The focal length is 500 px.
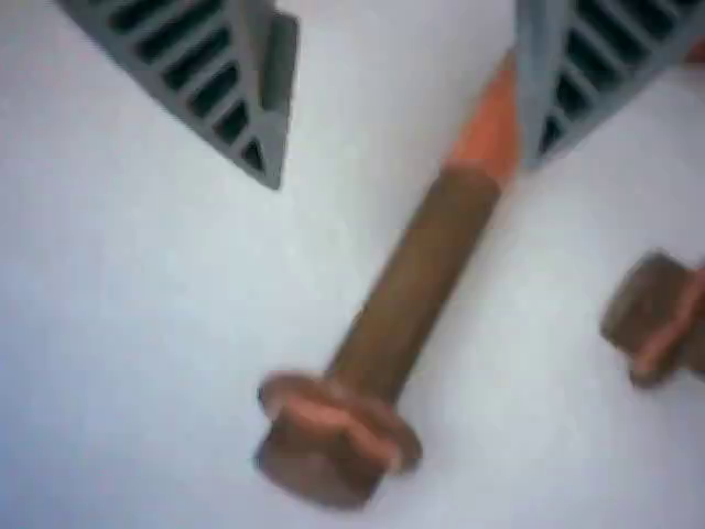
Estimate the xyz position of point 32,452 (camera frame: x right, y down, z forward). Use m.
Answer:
(-0.138, 0.081, 0.215)

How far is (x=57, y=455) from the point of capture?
0.214 m

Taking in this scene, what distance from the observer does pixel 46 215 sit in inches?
6.78

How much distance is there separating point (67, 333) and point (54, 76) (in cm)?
9.3

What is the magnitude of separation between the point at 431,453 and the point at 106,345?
0.130 meters

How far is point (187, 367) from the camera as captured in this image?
0.619ft

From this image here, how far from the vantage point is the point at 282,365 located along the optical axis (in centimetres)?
18.3

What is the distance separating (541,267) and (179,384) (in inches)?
5.47

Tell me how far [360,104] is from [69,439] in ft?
0.598

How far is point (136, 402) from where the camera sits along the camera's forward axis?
7.81 inches

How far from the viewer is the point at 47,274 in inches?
7.14

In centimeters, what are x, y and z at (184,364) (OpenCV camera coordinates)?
(-6.3, 3.8, 18.9)

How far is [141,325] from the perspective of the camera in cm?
18.5

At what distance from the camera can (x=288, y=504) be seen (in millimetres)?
208

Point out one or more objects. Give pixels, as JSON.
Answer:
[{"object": "bolt", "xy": [402, 298]}]
